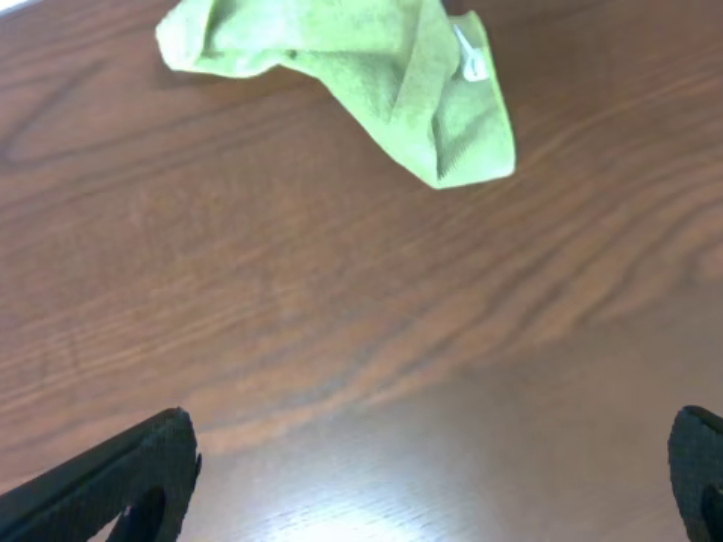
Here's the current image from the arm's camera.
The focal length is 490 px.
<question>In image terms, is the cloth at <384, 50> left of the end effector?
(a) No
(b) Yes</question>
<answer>(b)</answer>
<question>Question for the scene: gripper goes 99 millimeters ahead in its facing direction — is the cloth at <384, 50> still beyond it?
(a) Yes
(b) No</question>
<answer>(a)</answer>
